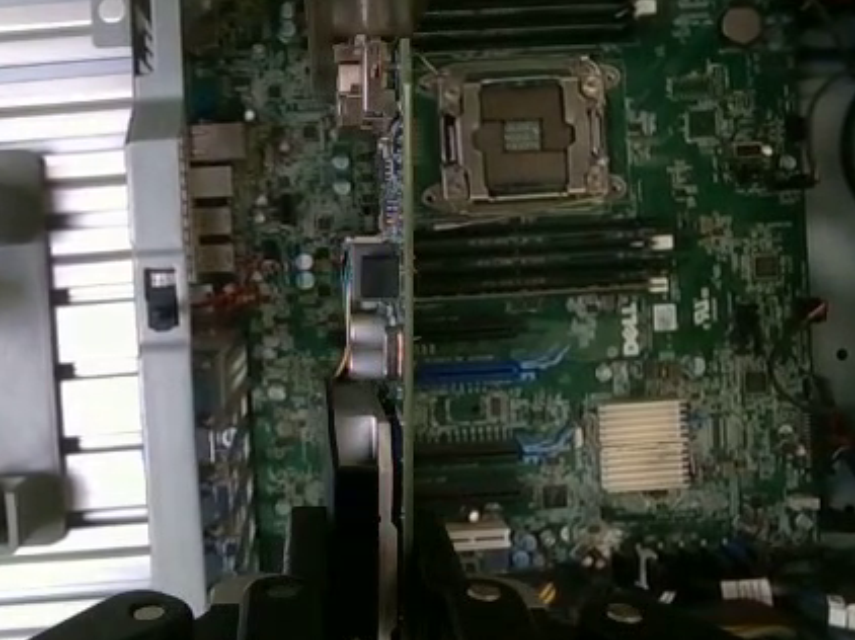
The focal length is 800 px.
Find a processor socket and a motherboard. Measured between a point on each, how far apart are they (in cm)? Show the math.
Processor socket: pixel (521, 118), depth ≈ 39.5 cm
Motherboard: pixel (588, 233), depth ≈ 39.6 cm
Difference across the image ≈ 6.6 cm
Depth difference = 39.6 - 39.5 = 0.1 cm
Distance = sqrt(difference across the image^2 + depth difference^2) = sqrt(6.6^2 + 0.1^2) = 6.6 cm
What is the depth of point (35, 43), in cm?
41.7
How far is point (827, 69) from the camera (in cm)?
40.2
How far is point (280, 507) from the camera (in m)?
0.40
